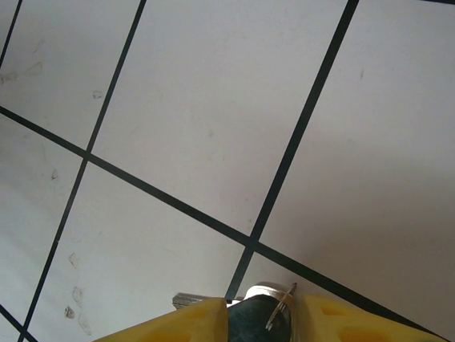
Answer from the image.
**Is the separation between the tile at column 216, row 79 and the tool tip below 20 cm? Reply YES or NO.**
YES

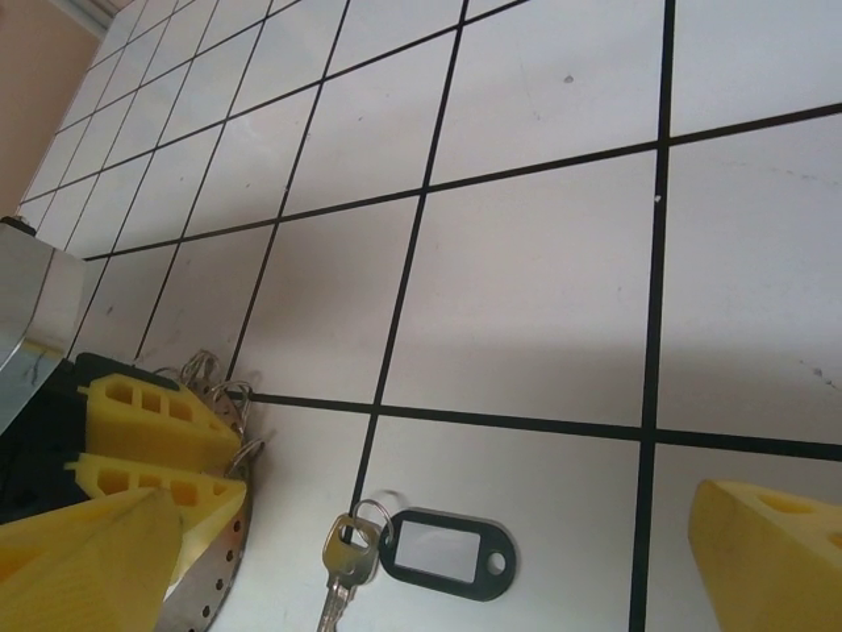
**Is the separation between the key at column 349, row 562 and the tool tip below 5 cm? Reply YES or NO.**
NO

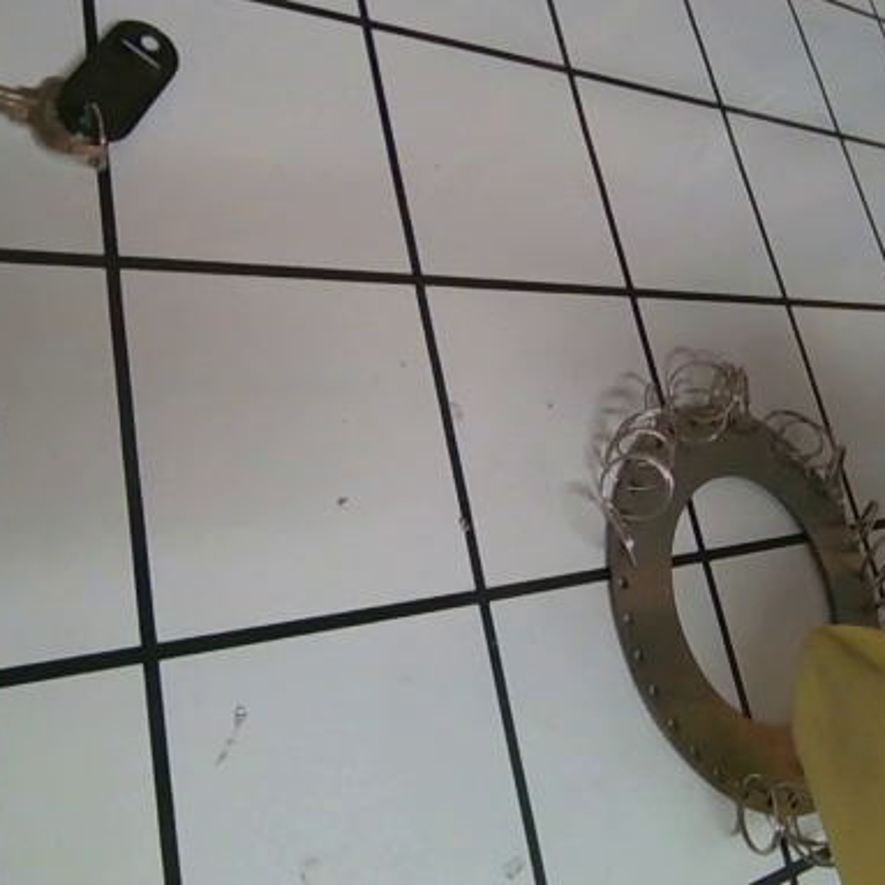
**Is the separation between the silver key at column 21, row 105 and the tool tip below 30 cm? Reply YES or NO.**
YES

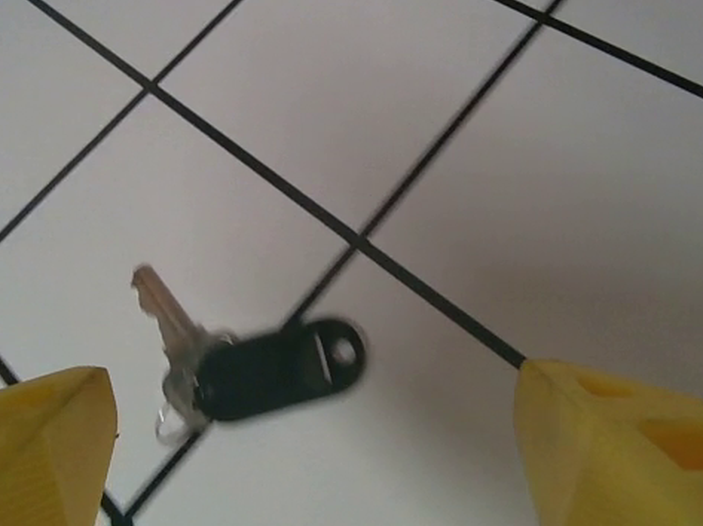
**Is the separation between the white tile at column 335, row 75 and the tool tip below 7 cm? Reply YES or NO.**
NO

